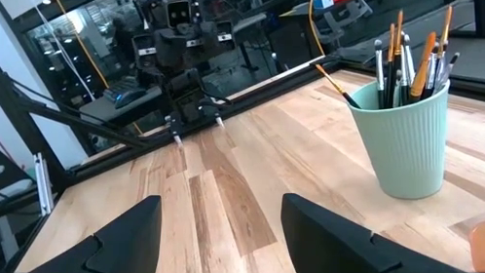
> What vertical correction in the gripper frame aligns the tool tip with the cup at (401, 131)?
down 1.0 in
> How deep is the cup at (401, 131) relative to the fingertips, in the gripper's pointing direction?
6.7 in
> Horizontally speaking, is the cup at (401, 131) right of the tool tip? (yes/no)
yes
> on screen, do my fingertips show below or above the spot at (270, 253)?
above
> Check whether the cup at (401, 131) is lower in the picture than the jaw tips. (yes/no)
no
